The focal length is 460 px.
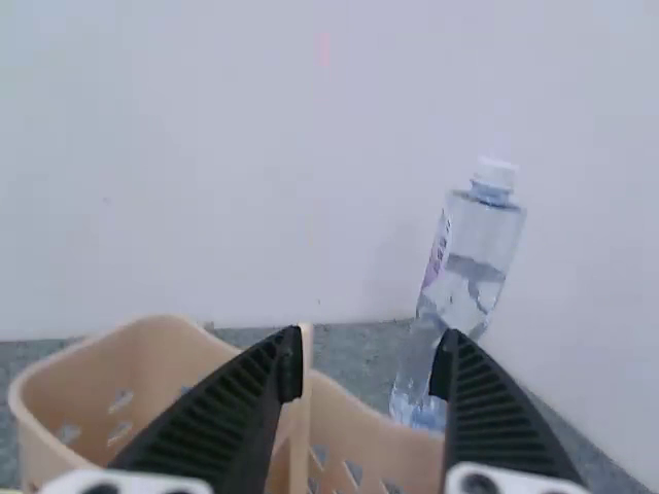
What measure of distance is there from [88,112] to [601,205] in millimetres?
494

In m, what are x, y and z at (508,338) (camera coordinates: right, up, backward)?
(0.209, -0.112, -0.576)

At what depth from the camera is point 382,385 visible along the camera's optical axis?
464 millimetres

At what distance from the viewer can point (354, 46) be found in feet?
1.580

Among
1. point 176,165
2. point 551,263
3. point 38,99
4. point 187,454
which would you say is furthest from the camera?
point 551,263

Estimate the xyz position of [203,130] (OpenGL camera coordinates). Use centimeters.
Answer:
(-13.0, 11.3, -44.5)

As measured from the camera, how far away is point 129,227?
1.474 feet

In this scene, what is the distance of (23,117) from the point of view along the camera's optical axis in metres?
0.380

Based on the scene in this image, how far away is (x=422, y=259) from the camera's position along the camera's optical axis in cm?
63.5

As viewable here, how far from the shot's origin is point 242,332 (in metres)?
0.515

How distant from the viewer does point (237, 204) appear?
488 mm

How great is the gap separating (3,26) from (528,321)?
1.904 feet

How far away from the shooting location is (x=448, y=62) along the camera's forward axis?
0.540m

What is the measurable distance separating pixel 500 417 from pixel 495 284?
1.025 feet

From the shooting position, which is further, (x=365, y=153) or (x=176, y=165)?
(x=365, y=153)

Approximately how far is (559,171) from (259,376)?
502 millimetres

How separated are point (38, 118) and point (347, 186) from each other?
0.303 metres

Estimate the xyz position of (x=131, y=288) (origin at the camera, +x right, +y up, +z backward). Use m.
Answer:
(-0.210, -0.041, -0.470)

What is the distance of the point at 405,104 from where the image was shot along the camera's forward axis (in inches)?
21.03

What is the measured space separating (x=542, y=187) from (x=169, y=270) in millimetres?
423

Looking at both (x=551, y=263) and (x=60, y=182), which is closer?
(x=60, y=182)

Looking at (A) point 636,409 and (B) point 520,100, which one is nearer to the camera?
(A) point 636,409

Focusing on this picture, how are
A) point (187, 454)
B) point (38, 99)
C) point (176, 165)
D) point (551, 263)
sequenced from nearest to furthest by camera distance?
point (187, 454) → point (38, 99) → point (176, 165) → point (551, 263)
